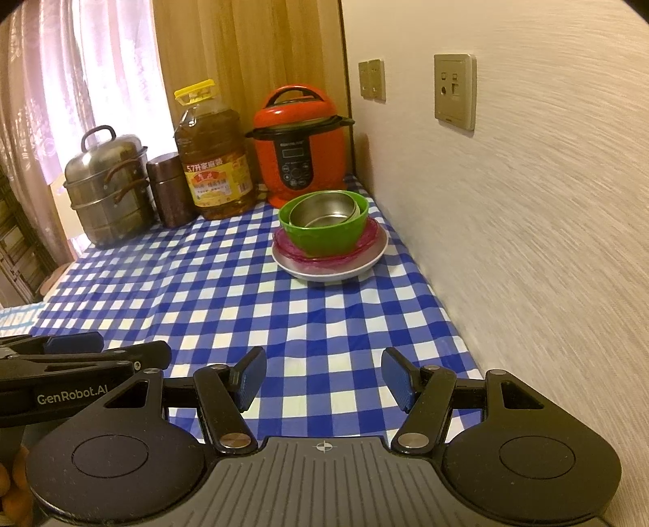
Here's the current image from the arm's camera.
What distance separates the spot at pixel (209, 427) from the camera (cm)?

6.2cm

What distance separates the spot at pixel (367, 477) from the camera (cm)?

4.7cm

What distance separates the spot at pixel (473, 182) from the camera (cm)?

29.2cm

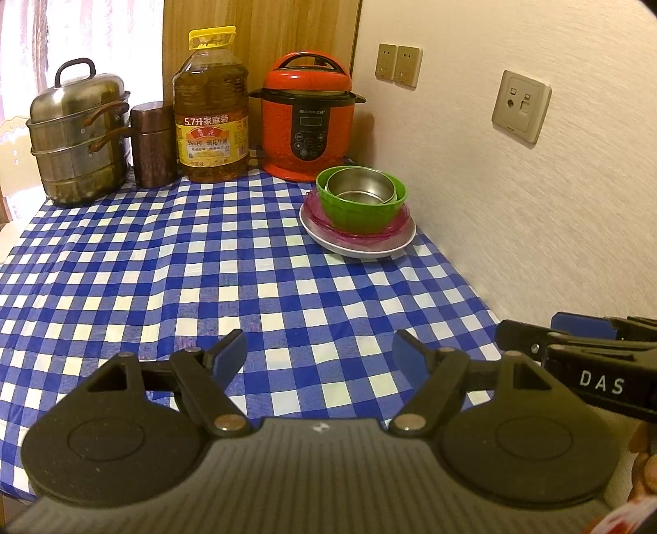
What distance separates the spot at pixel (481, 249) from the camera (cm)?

44.2cm

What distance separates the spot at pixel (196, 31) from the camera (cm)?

43.6cm

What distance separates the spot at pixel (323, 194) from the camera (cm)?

45.7cm

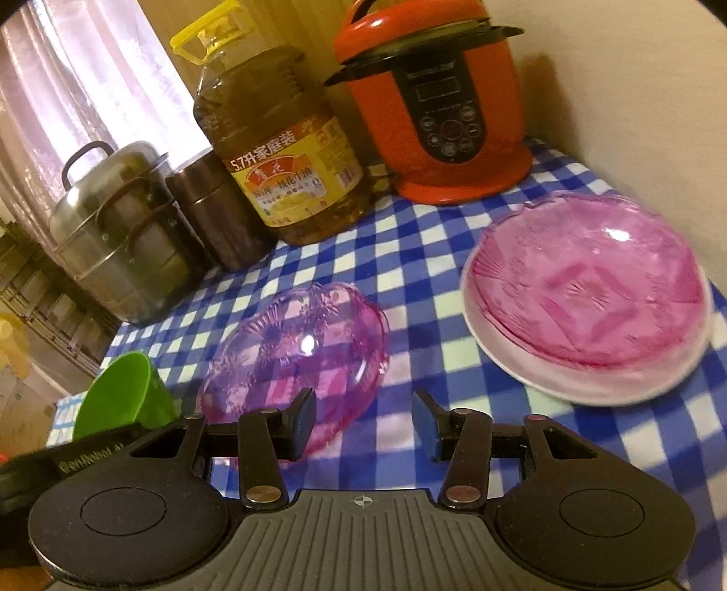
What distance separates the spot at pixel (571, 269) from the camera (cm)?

24.7cm

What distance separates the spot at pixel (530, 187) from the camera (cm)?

36.1cm

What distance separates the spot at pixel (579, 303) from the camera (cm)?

22.4cm

